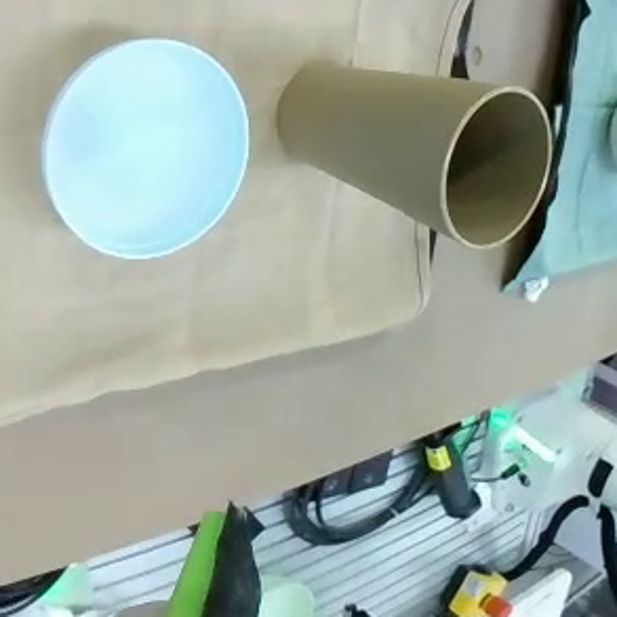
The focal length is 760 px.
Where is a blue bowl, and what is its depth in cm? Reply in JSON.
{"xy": [148, 125], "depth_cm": 38.4}
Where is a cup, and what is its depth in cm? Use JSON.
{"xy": [363, 140], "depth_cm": 39.8}
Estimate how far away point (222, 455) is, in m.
0.544
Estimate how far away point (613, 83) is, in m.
0.730
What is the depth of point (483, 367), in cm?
74.4
